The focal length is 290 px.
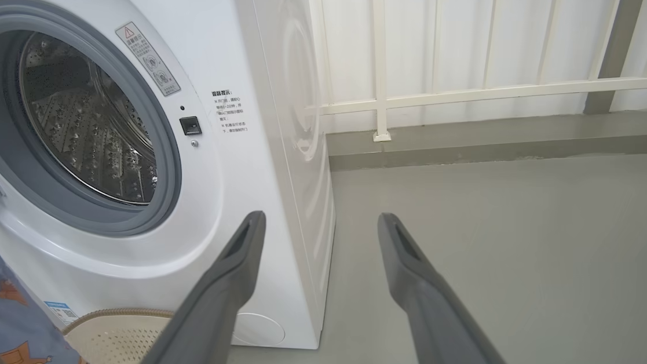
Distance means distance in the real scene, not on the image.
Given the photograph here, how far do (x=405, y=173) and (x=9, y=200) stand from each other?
1024 mm

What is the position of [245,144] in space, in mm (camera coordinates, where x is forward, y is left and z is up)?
(306, 85, 40)

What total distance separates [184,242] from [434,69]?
0.97 m

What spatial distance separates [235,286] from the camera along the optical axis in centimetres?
7.7

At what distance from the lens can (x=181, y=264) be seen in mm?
430

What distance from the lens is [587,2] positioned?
88.1cm

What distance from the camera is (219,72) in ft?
0.89

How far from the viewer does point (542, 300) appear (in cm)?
56.0

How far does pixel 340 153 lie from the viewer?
1.07 m

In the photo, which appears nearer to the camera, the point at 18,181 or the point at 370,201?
the point at 18,181

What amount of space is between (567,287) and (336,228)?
0.52 meters

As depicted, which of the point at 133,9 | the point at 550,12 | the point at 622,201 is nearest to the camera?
the point at 133,9

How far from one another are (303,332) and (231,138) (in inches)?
13.74

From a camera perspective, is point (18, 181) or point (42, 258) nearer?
point (18, 181)

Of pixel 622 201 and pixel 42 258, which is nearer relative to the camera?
pixel 42 258

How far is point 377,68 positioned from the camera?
100.1 centimetres

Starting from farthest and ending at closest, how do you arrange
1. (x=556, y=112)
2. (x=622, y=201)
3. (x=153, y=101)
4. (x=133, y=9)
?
(x=556, y=112)
(x=622, y=201)
(x=153, y=101)
(x=133, y=9)

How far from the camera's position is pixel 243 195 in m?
0.34

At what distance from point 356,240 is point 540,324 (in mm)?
408

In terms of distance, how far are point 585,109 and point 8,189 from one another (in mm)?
1697

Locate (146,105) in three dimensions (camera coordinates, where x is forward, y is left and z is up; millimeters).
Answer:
(314, 202, 87)

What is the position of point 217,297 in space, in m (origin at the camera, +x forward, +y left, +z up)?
(0.068, 0.026, -0.028)

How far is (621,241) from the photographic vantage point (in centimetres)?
65.2
